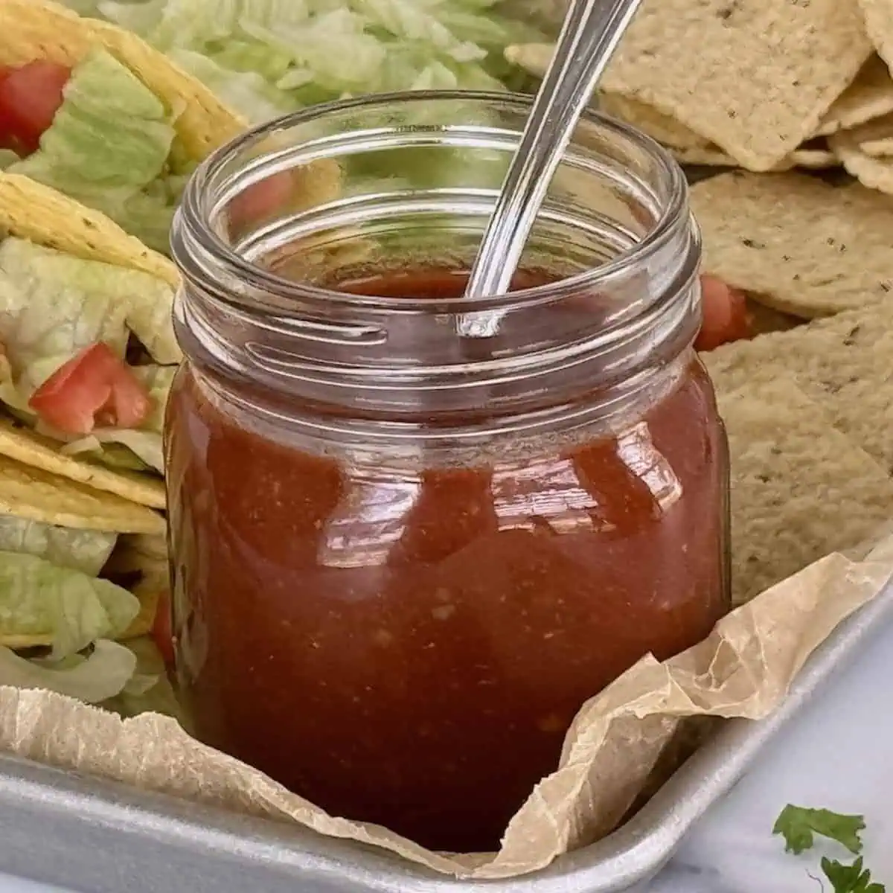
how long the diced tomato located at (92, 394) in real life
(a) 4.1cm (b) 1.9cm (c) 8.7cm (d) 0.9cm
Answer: (b) 1.9cm
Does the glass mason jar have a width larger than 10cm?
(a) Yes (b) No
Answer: (b) No
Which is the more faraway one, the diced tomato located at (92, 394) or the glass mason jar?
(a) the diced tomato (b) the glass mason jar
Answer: (a) the diced tomato
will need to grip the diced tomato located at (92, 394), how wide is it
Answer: 1.3cm
